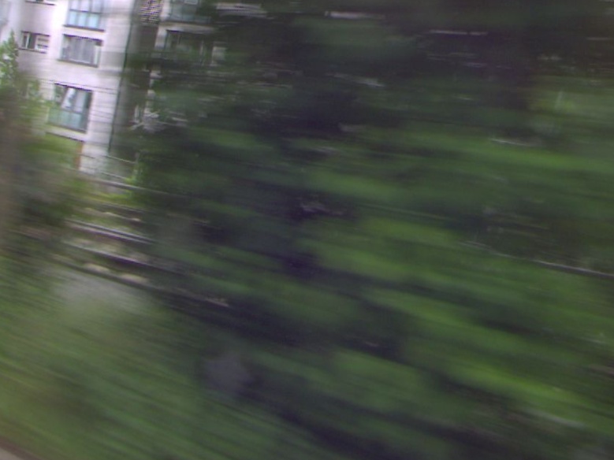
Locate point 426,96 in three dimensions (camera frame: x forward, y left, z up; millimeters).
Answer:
(2668, -419, 448)

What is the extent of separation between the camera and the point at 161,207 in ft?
14.0

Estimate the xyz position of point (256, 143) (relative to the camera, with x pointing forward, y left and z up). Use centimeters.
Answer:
(322, 21, 35)

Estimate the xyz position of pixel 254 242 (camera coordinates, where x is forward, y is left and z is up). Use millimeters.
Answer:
(3232, 211, -45)

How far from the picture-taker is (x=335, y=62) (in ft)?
10.4

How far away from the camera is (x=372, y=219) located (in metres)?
2.67

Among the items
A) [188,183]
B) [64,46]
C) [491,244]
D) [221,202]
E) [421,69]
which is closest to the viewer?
[491,244]

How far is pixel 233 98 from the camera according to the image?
351cm

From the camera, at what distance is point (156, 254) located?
4.06 meters

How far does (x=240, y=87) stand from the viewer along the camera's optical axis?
12.6 ft

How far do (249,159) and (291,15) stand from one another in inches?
22.8

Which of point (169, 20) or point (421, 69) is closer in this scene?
point (421, 69)

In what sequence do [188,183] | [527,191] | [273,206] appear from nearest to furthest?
1. [527,191]
2. [273,206]
3. [188,183]

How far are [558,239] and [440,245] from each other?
0.38 metres

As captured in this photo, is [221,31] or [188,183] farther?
[188,183]

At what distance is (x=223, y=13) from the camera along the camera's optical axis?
339cm

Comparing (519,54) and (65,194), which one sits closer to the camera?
(519,54)

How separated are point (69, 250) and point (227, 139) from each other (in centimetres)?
283

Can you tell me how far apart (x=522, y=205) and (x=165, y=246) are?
1.81 meters

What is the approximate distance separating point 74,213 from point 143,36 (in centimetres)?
267

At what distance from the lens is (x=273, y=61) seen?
12.9 feet

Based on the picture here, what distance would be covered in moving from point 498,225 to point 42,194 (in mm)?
3686

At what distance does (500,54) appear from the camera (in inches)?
98.9
